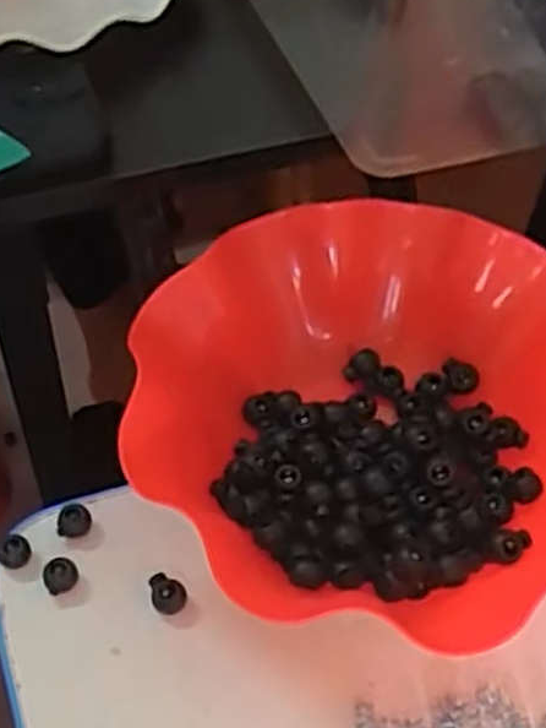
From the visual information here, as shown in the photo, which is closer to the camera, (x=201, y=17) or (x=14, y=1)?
(x=201, y=17)

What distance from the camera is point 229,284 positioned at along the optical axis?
48.2cm

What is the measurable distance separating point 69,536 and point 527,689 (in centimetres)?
21.4

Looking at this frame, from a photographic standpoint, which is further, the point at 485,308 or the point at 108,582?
the point at 485,308

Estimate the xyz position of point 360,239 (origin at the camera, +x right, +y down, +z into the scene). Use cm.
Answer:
(4.4, -6.2, 49.1)

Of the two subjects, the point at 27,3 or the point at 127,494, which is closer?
the point at 127,494

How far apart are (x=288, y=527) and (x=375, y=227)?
166 millimetres

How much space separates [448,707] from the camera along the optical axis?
15.29 inches

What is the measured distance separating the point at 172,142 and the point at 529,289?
182 millimetres

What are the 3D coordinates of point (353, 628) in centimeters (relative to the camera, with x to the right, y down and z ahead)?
(3.6, 11.7, 41.1)

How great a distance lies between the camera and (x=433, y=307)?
0.490 metres

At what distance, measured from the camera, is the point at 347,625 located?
16.27 inches

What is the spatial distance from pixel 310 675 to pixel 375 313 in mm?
189

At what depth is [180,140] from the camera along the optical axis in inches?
17.59

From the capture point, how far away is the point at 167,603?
1.335 feet

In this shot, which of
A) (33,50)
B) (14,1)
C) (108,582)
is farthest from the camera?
(14,1)

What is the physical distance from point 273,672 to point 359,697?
38mm

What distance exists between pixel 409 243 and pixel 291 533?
0.168 m

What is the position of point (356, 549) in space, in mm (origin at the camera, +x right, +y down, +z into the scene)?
(36, 81, 409)

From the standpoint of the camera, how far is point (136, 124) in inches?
18.19

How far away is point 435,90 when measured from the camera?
45.3 centimetres

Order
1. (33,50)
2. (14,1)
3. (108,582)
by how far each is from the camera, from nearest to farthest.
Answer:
(108,582) < (33,50) < (14,1)

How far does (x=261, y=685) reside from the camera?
394 mm
